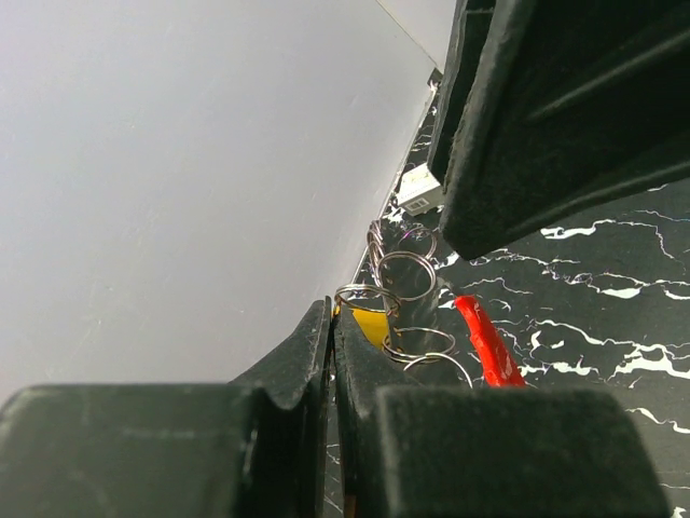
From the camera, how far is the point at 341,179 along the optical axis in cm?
66.4

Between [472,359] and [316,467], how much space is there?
36.9 centimetres

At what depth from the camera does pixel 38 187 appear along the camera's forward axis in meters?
0.470

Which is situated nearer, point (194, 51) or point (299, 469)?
point (299, 469)

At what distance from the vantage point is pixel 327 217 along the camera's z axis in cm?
65.2

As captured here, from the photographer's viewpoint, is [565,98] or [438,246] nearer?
[565,98]

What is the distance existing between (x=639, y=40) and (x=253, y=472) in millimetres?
86

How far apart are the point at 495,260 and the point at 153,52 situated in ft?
1.577

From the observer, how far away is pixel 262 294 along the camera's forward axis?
602 mm

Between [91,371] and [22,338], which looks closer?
[22,338]

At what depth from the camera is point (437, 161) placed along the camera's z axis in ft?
0.394

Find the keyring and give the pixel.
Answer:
[422, 344]

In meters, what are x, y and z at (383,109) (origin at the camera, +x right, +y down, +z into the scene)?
(0.077, -0.253, 0.701)

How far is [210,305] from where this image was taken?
568 millimetres

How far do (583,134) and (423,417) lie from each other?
72 mm

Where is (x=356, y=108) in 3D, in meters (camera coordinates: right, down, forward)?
(0.031, -0.245, 0.675)

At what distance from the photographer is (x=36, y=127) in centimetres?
46.8

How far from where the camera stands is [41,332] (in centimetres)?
47.3
